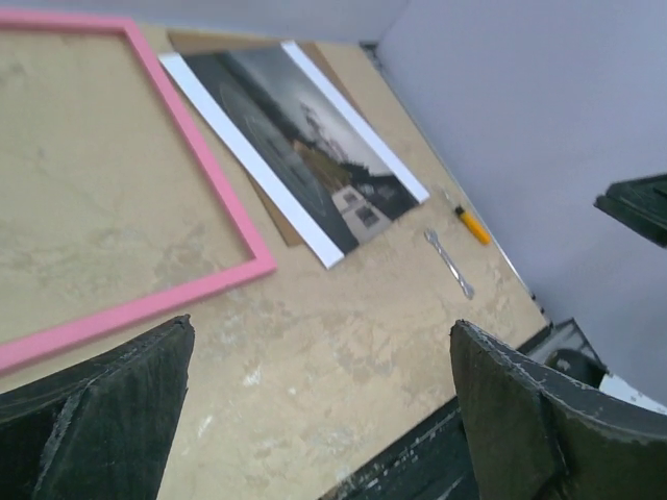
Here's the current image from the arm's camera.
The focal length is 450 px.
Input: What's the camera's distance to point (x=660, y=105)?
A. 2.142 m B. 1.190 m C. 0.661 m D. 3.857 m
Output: C
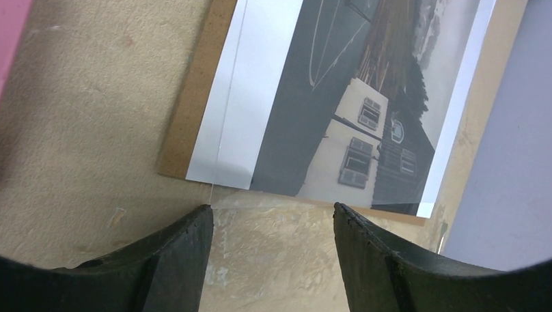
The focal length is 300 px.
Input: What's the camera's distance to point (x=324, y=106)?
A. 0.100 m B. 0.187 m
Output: B
